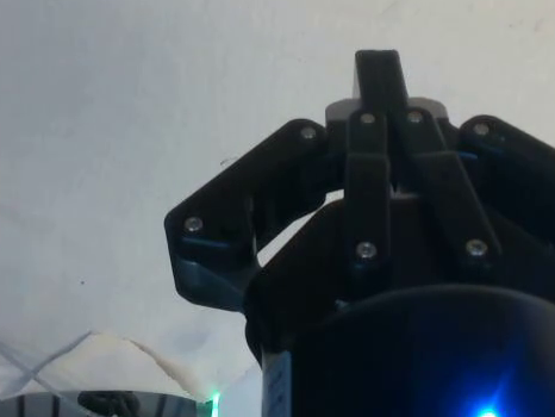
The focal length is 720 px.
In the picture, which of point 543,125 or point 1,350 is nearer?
point 543,125

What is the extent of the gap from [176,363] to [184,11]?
1.373ft

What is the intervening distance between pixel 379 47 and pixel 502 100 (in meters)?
0.103

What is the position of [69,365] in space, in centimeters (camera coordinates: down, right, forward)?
(16.7, -22.2, 77.9)

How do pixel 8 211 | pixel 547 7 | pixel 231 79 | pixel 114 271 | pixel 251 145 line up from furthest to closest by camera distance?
pixel 114 271 > pixel 8 211 > pixel 251 145 > pixel 231 79 > pixel 547 7

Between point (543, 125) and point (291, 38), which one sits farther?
point (543, 125)

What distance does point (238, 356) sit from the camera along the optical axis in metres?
0.754

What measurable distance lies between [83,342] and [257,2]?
433 mm

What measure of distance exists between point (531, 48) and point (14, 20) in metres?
0.348

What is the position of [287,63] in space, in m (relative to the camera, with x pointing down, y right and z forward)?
(-0.101, 0.007, 0.503)

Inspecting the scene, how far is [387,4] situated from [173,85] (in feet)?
0.526

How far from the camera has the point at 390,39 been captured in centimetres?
48.8

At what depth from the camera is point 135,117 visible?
54.0 cm

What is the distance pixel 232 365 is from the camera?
761 mm

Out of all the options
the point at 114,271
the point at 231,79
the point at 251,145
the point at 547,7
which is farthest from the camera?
the point at 114,271

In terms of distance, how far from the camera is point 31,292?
695 mm

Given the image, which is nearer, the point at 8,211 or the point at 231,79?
the point at 231,79

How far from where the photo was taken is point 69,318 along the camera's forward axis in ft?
2.371

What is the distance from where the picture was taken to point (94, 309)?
0.711 m

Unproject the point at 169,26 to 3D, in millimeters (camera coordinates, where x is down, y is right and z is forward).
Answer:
(-122, -72, 484)

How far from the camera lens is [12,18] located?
48.2 cm

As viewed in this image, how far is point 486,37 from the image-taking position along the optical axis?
1.597 ft

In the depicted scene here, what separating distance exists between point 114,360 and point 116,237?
19.0cm
